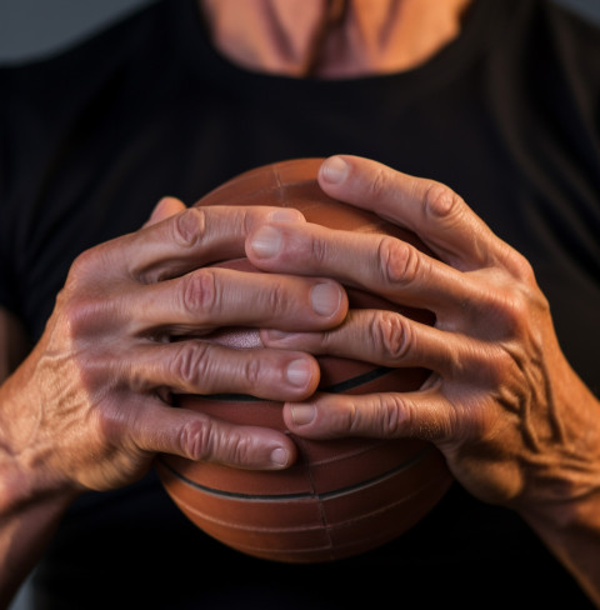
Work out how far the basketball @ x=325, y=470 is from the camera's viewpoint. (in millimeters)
About 622 millimeters.
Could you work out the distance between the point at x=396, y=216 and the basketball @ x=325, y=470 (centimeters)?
Somewhere around 12.4 centimeters.
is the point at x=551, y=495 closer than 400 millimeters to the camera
No
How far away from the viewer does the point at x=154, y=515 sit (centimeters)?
Looks like 78.5 centimeters.
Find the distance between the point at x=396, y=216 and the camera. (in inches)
Estimated at 25.0 inches.
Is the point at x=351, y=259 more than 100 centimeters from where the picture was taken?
No
